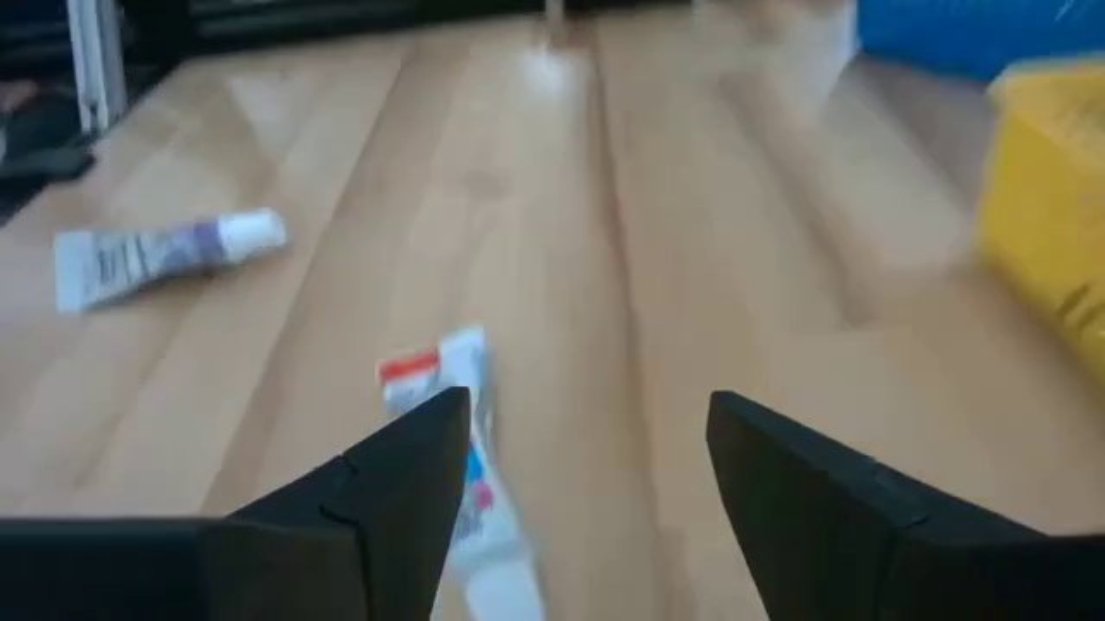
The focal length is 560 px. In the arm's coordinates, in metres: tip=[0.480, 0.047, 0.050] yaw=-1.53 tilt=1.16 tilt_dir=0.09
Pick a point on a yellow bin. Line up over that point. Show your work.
Yellow bin: pixel (1045, 195)
Where the gripper would land: (615, 535)
Gap right in the picture: about 0.138 m
Gap up in the picture: about 0.078 m
Picture right, in the arm's axes = (cos(yaw), sin(yaw)) = (cos(-1.53), sin(-1.53)) = (0.041, -0.999)
Picture up, in the arm's axes = (-sin(yaw), cos(yaw)) = (0.999, 0.041)
Move = gap right * picture right + gap up * picture up = 0.138 * (0.041, -0.999) + 0.078 * (0.999, 0.041) = (0.084, -0.135) m
Target = tip + move = (0.480, 0.047) + (0.084, -0.135) = (0.564, -0.088) m
Length of the move = sqrt(0.084^2 + (-0.135)^2) = 0.159 m
Lined up already (within 0.02 m)? 0.159 >= 0.02, so no
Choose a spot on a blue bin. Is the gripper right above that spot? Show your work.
Blue bin: pixel (960, 37)
Where the gripper would land: (615, 535)
Gap right in the picture: about 0.195 m
Gap up in the picture: about 0.230 m
Picture right, in the arm's axes = (cos(yaw), sin(yaw)) = (cos(-1.53), sin(-1.53)) = (0.041, -0.999)
Picture up, in the arm's axes = (-sin(yaw), cos(yaw)) = (0.999, 0.041)
Move = gap right * picture right + gap up * picture up = 0.195 * (0.041, -0.999) + 0.230 * (0.999, 0.041) = (0.238, -0.185) m
Target = tip + move = (0.480, 0.047) + (0.238, -0.185) = (0.718, -0.138) m
Length of the move = sqrt(0.238^2 + (-0.185)^2) = 0.301 m
Lined up (within 0.02 m)? 0.301 >= 0.02, so no
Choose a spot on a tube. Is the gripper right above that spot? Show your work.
Tube: pixel (109, 264)
Where the gripper would land: (615, 535)
Gap right in the picture: about -0.203 m
Gap up in the picture: about 0.118 m
Picture right, in the arm's axes = (cos(yaw), sin(yaw)) = (cos(-1.53), sin(-1.53)) = (0.041, -0.999)
Picture up, in the arm's axes = (-sin(yaw), cos(yaw)) = (0.999, 0.041)
Move = gap right * picture right + gap up * picture up = -0.203 * (0.041, -0.999) + 0.118 * (0.999, 0.041) = (0.110, 0.208) m
Target = tip + move = (0.480, 0.047) + (0.110, 0.208) = (0.590, 0.255) m
Length of the move = sqrt(0.110^2 + 0.208^2) = 0.235 m
Lined up (within 0.02 m)? 0.235 >= 0.02, so no
